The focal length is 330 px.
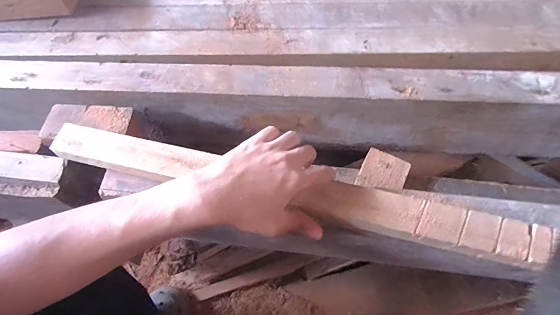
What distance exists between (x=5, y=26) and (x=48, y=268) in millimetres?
455

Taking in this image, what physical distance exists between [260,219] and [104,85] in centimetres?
31.4

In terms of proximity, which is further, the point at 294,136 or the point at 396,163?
the point at 396,163

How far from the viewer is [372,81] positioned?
449mm

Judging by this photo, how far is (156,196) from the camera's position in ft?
0.919

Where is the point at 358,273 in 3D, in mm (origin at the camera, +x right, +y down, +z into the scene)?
(157, 238, 702)

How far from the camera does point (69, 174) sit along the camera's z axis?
1.278 feet

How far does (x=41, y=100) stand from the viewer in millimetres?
465

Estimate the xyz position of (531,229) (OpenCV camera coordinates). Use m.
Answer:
(0.238, 0.068, 0.341)

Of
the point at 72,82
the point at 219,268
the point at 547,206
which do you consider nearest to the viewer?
the point at 547,206

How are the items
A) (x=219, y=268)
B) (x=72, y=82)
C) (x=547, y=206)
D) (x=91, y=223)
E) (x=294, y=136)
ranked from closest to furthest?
(x=91, y=223) → (x=294, y=136) → (x=547, y=206) → (x=72, y=82) → (x=219, y=268)

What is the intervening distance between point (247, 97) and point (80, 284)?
0.283 meters

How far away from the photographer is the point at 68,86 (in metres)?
0.442

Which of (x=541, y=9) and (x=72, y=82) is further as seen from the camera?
(x=541, y=9)

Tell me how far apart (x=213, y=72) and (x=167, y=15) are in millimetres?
144

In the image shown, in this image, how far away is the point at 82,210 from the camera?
0.278 metres

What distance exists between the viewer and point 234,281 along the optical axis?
679mm

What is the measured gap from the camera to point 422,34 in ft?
1.612

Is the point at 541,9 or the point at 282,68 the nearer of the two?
the point at 282,68

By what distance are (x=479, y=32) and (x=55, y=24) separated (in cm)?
63.5

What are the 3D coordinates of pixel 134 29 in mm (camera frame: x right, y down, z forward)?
(-226, -198, 495)

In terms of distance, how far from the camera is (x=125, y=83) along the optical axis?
1.466 feet
